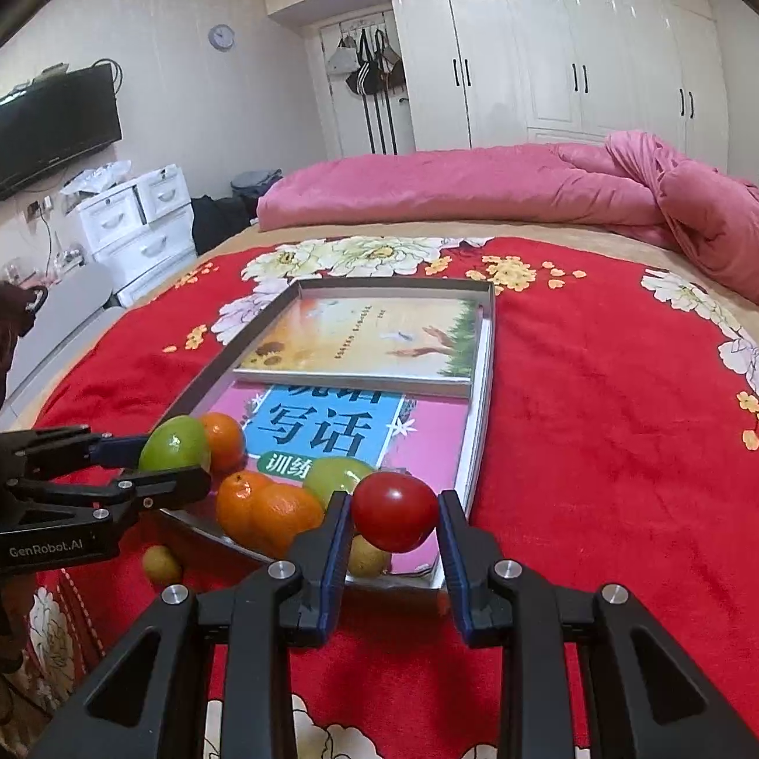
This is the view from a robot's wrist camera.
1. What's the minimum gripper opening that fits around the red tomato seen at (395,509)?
2.8 cm
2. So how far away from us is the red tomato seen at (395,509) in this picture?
10.5 cm
